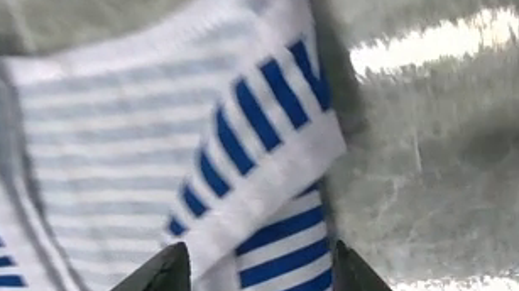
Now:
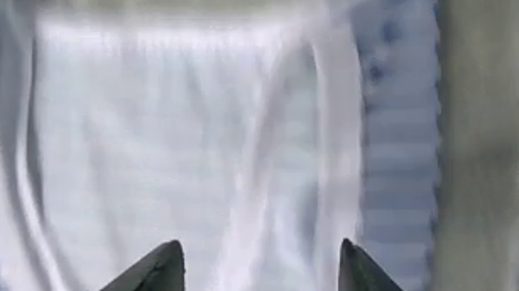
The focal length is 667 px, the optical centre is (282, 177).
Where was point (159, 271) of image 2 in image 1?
on the gripper
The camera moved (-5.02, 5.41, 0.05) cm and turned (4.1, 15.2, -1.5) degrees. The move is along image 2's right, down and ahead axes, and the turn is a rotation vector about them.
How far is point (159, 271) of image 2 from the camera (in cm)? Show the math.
Same point in image 1: it moves with the camera, so can't triangulate
Estimated depth ≈ 12.3 cm
